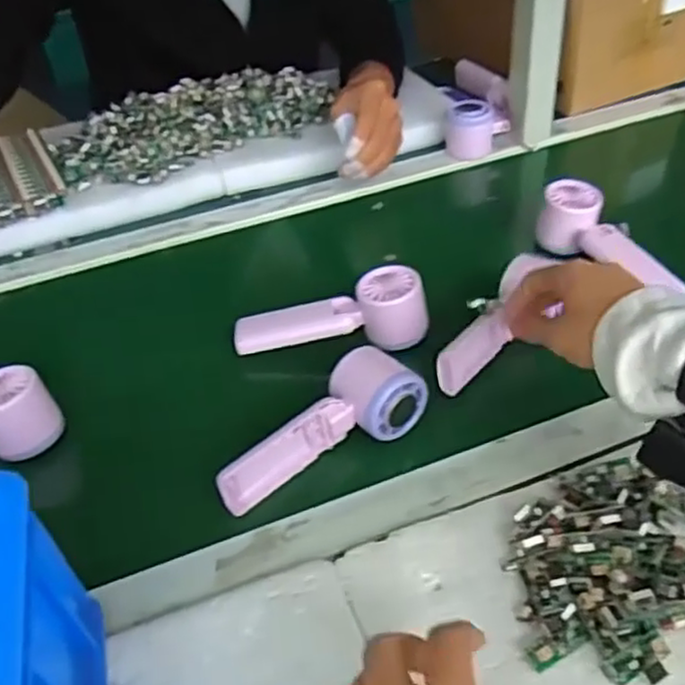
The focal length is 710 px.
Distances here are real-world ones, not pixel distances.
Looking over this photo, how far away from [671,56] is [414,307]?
56.7cm

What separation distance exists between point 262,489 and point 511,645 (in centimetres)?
19.8

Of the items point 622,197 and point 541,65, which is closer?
point 541,65

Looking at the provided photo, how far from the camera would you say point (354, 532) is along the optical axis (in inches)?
18.64

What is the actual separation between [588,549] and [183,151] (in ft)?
2.094

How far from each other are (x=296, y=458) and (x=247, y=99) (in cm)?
53.3

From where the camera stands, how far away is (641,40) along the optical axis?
2.849ft

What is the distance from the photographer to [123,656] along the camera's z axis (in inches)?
16.04

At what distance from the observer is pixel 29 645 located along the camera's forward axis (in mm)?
310

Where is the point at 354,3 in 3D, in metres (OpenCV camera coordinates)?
(0.017, -0.465, 0.976)

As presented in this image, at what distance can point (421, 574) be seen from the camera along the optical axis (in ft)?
1.445

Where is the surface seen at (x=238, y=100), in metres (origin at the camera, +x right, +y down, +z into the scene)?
(-0.128, -0.298, 0.877)

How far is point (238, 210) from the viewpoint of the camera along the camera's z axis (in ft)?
2.682

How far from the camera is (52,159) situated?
0.851 metres

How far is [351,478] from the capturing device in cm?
60.3

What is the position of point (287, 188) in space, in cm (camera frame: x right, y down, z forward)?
(-6.6, -18.3, 84.9)

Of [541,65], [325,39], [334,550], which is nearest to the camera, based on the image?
[334,550]

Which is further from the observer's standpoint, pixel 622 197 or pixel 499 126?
pixel 622 197

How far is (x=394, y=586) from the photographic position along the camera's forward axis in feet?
1.433

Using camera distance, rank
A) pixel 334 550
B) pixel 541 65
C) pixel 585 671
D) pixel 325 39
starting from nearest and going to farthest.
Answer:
pixel 585 671 < pixel 334 550 < pixel 541 65 < pixel 325 39

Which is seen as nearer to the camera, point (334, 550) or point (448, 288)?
point (334, 550)

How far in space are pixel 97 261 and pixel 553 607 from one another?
0.591 m

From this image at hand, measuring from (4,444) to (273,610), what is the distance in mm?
251
